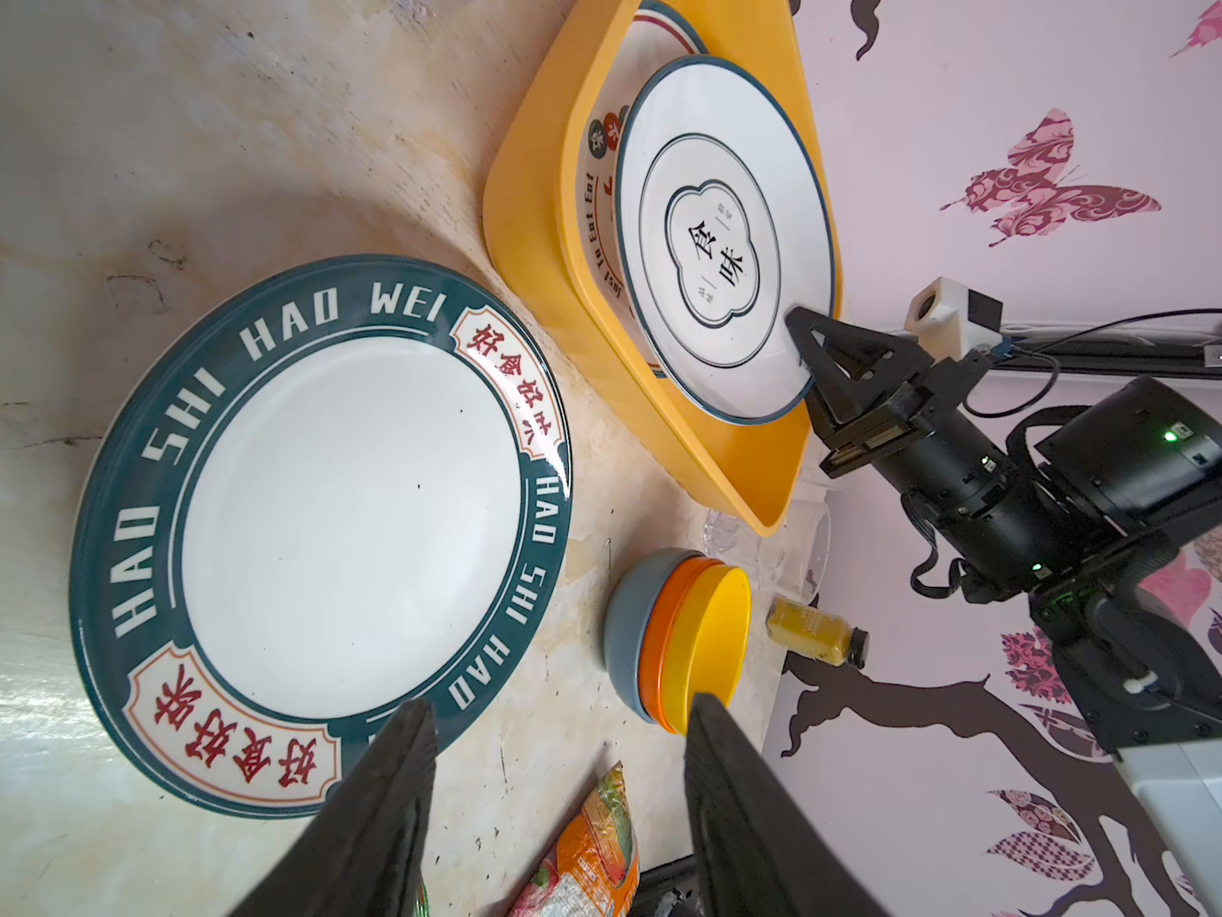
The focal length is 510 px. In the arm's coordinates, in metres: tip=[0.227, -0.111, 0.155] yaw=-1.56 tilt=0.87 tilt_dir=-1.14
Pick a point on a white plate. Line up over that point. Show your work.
White plate: at (661, 36)
Going straight down, the gripper lands at: (272, 553)
Gap right in the picture ≈ 0.225 m
Gap up in the picture ≈ 0.238 m
Picture right, in the arm's axes = (cos(yaw), sin(yaw)) = (cos(-1.56), sin(-1.56)) = (0.011, -1.000)
Picture up, in the arm's axes = (-sin(yaw), cos(yaw)) = (1.000, 0.011)
Move = gap right · picture right + gap up · picture up = 0.225 · (0.011, -1.000) + 0.238 · (1.000, 0.011) = (0.240, -0.222) m
Goal = tip + move = (0.227, -0.111) + (0.240, -0.222) = (0.467, -0.333) m
Length of the move = √(0.240² + (-0.222)²) = 0.327 m
Lined up before moving (within 0.02 m)? 0.327 ≥ 0.02, so no
